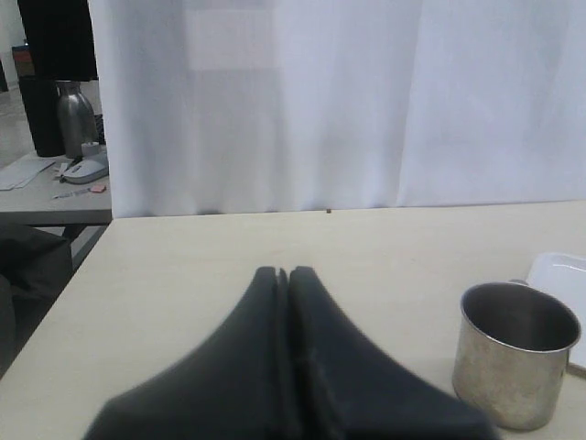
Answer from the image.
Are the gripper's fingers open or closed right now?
They look closed.
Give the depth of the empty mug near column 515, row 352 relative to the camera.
Roughly 31.6 cm from the viewpoint.
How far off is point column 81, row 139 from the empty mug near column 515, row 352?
Best guess: 84.2 cm.
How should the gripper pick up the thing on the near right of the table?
Grip it by the rim, keeping it upright.
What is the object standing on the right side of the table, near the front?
It is a shiny metal cup.
